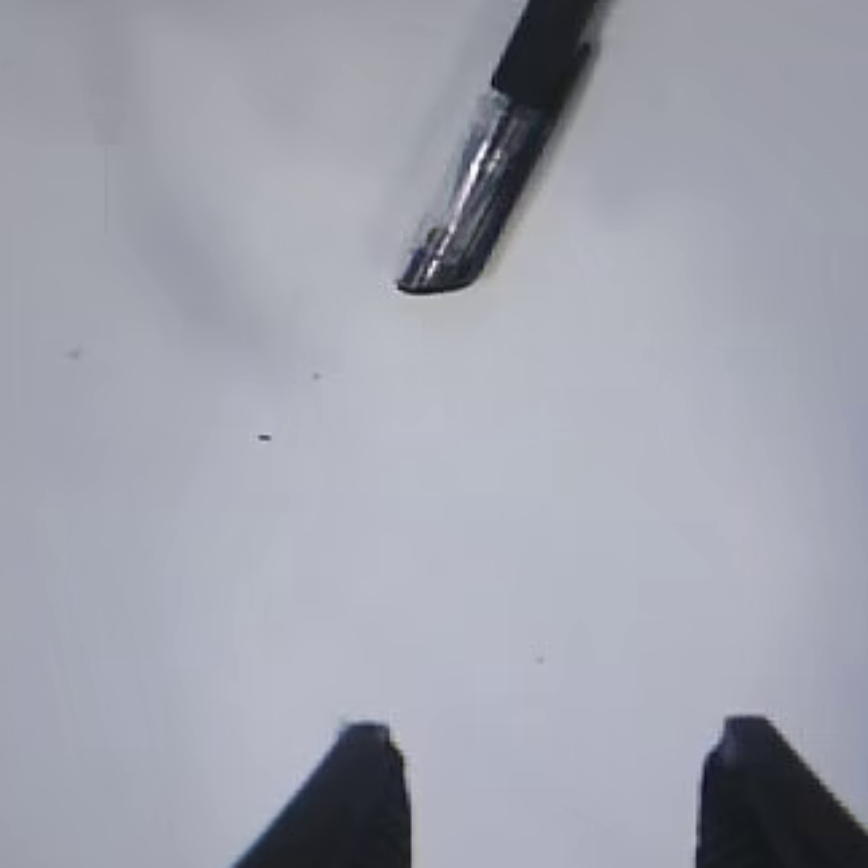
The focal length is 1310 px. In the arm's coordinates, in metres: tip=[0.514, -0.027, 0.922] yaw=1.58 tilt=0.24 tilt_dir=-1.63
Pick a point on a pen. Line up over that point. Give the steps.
Pen: pixel (546, 52)
Going straight down, the gripper lands at: (700, 351)
Offset right in the image ≈ -0.028 m
Offset up in the image ≈ 0.050 m
Image right, in the arm's axes = (cos(yaw), sin(yaw)) = (cos(1.58), sin(1.58)) = (-0.009, 1.000)
Image up, in the arm's axes = (-sin(yaw), cos(yaw)) = (-1.000, -0.009)
Move = offset right × image right + offset up × image up = -0.028 × (-0.009, 1.000) + 0.050 × (-1.000, -0.009) = (-0.050, -0.028) m
New position = tip + move = (0.514, -0.027) + (-0.050, -0.028) = (0.464, -0.055) m
Distance to move = √((-0.050)² + (-0.028)²) = 0.057 m
Lined up before moving (within 0.02 m)? 0.057 ≥ 0.02, so no
